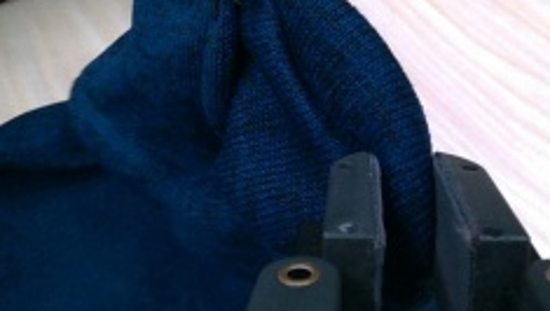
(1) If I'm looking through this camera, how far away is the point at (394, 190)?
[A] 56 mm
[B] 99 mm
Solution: [B] 99 mm
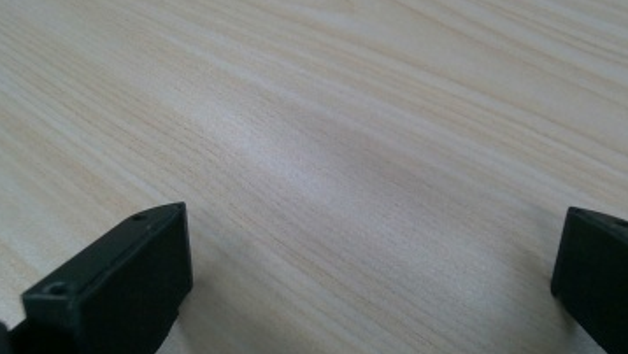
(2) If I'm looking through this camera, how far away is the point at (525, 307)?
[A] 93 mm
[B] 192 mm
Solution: [A] 93 mm
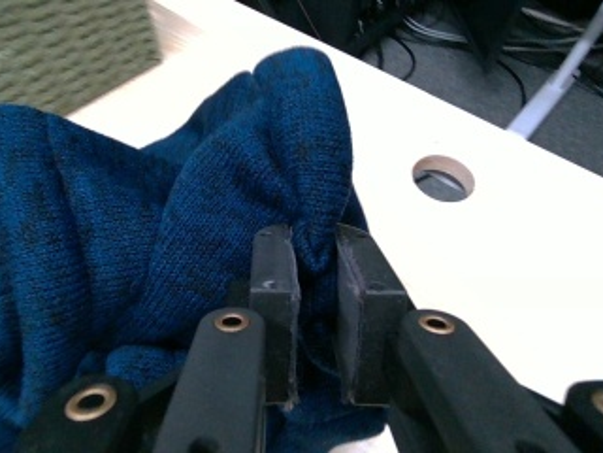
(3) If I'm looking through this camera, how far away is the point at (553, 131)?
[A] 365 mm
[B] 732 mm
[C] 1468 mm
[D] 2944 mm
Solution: [C] 1468 mm
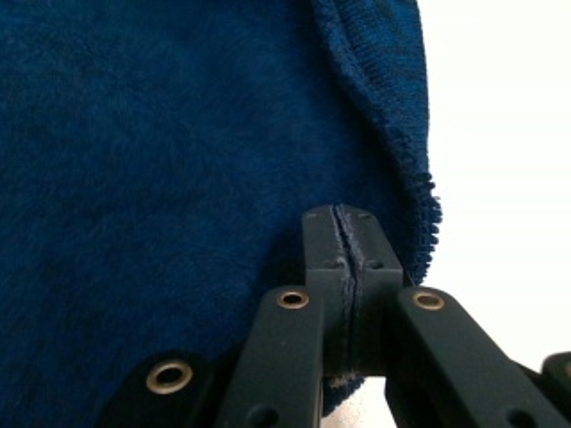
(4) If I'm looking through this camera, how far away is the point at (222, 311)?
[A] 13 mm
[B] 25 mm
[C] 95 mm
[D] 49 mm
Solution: [C] 95 mm
